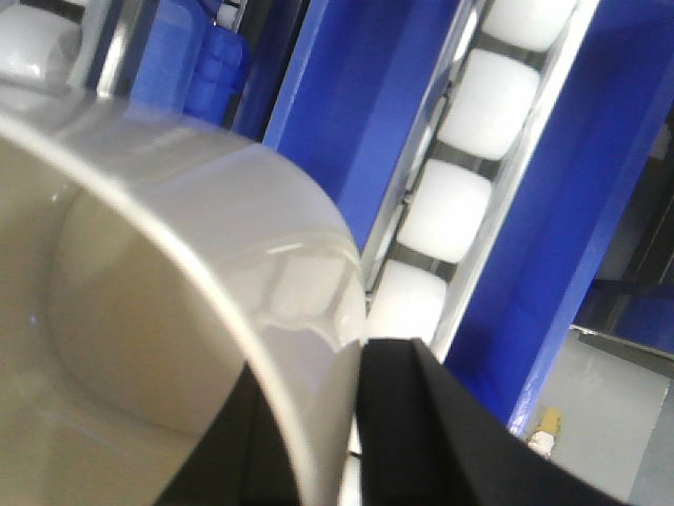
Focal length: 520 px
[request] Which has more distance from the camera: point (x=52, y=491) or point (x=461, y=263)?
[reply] Point (x=461, y=263)
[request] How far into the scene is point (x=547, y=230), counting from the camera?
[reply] 64.2 centimeters
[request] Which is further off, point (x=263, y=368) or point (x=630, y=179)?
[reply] Point (x=630, y=179)
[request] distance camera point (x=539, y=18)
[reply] 17.1 centimeters
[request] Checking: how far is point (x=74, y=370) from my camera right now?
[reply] 16.1 centimeters
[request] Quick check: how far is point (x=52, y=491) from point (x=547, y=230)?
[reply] 60.7 centimeters
